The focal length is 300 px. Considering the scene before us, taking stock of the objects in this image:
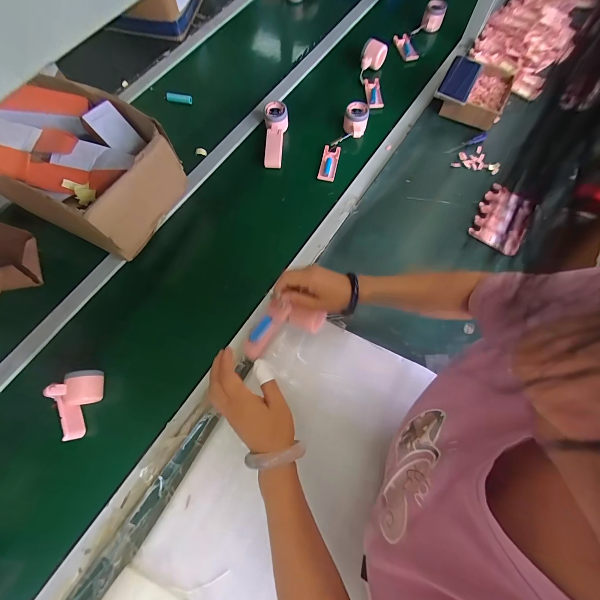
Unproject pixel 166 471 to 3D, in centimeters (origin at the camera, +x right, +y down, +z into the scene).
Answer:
(-23.0, 29.6, 51.0)

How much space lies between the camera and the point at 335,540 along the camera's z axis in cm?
43.4

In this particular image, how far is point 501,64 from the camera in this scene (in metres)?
0.821

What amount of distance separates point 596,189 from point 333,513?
1323 millimetres

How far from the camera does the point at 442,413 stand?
11.92 inches

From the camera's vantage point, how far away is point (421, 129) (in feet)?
2.583

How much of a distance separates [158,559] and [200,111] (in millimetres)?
1496

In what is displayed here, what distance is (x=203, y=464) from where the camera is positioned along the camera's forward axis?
20.50 inches

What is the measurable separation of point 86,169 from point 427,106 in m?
0.824

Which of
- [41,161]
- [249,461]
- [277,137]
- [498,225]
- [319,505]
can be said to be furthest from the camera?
[277,137]

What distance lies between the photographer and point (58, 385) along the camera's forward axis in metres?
0.506

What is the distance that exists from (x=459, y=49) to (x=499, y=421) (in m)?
1.130

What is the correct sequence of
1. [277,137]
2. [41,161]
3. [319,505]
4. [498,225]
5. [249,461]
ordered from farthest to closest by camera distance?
[277,137] > [498,225] > [41,161] > [319,505] > [249,461]

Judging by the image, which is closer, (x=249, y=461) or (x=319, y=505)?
(x=249, y=461)

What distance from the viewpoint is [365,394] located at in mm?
551

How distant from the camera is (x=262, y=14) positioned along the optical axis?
1.013 m

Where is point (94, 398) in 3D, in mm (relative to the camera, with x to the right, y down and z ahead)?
(-369, 176, 531)

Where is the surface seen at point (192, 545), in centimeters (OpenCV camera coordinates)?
(-17.4, 39.5, 47.7)

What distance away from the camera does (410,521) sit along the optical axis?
24.8 cm

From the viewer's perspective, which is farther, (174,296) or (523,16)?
(523,16)

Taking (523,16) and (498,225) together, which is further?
(523,16)

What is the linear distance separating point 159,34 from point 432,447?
1170 mm

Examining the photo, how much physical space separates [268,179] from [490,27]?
83.5 cm
